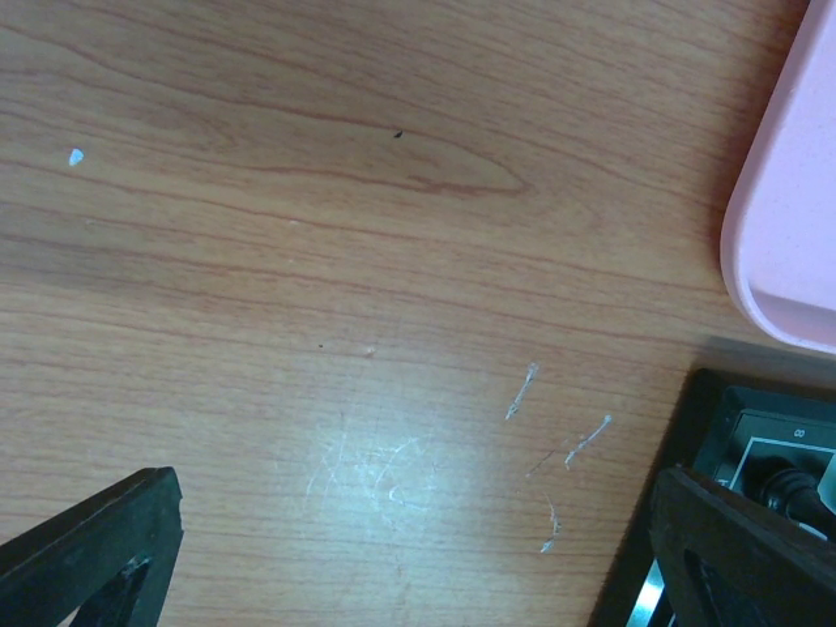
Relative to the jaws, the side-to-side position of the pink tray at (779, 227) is 10.6 centimetres to the right.
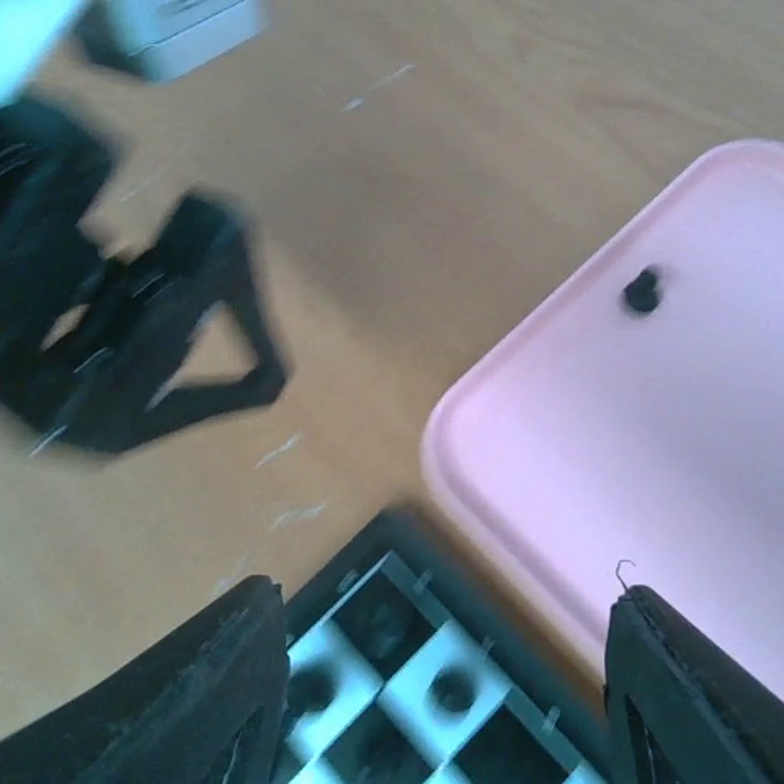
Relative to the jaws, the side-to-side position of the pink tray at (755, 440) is 12.0 centimetres to the right.
